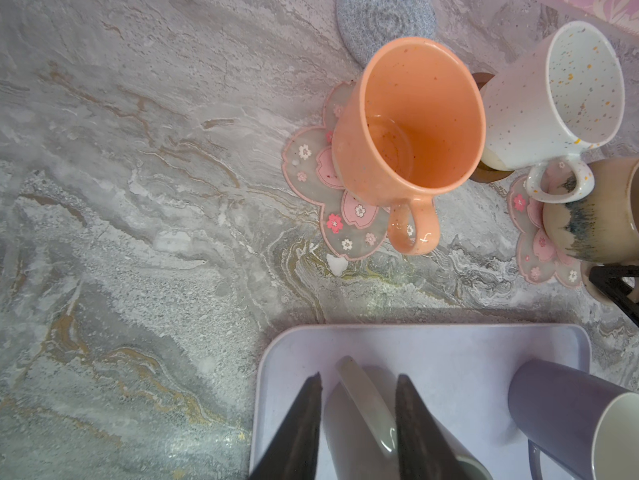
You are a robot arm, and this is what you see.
how far from the beige cup @ (614,212) are the gripper tips right now
Tell me briefly.
About 0.278 m from the beige cup @ (614,212).
how far from the pink flower coaster @ (534,245) are the gripper tips right now
Tell me briefly.
About 0.309 m from the pink flower coaster @ (534,245).
